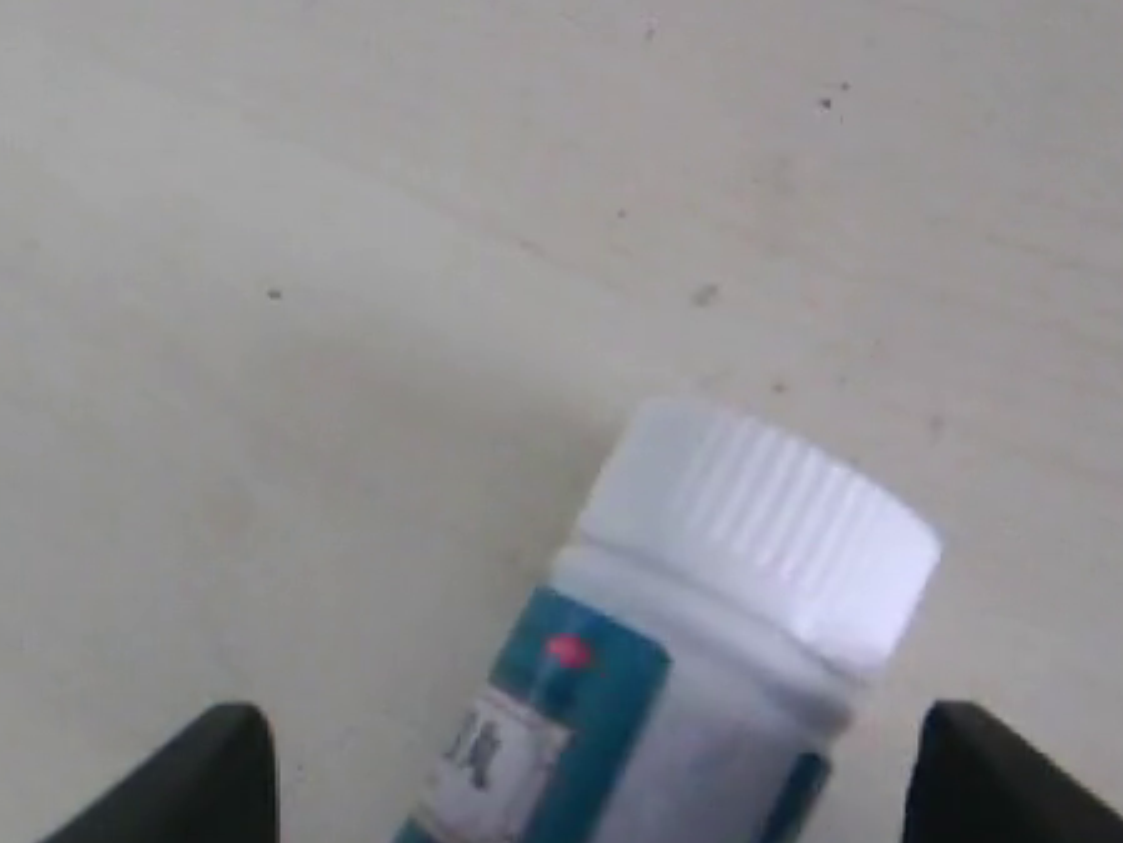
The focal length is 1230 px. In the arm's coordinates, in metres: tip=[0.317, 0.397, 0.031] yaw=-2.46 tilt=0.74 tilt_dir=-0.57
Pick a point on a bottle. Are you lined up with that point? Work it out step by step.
Bottle: pixel (614, 776)
Where the gripper would land if lowered straight down: (590, 788)
Offset right in the image ~ 0.005 m
Offset up in the image ~ 0.000 m
Image right, in the arm's axes = (cos(yaw), sin(yaw)) = (cos(-2.46), sin(-2.46)) = (-0.777, -0.630)
Image up, in the arm's axes = (-sin(yaw), cos(yaw)) = (0.630, -0.777)
Move = offset right * image right + offset up * image up = 0.005 * (-0.777, -0.630) + 0.000 * (0.630, -0.777) = (-0.004, -0.003) m
Target = tip + move = (0.317, 0.397) + (-0.004, -0.003) = (0.313, 0.394) m
Length of the move = sqrt((-0.004)**2 + (-0.003)**2) = 0.005 m
Lined up (within 0.02 m)? 0.005 < 0.02, so yes
